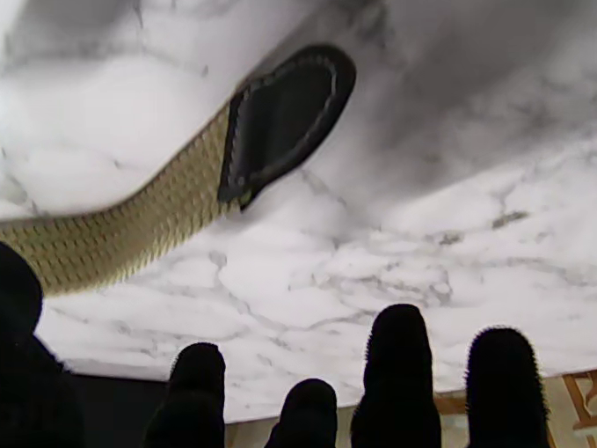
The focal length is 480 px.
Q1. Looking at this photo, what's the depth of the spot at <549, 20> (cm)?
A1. I'd estimate 11.6 centimeters.

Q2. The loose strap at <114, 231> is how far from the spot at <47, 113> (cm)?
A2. Around 5.7 centimeters, point to point.

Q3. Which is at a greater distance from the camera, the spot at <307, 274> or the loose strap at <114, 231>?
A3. The spot at <307, 274> is more distant.

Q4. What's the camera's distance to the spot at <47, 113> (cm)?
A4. 13.6 centimeters.

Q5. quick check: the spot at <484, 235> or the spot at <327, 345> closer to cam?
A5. That would be the spot at <484, 235>.

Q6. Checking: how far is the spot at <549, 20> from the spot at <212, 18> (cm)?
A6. roughly 7.7 centimeters

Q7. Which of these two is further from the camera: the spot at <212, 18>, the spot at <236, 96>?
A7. Looks like the spot at <236, 96>.

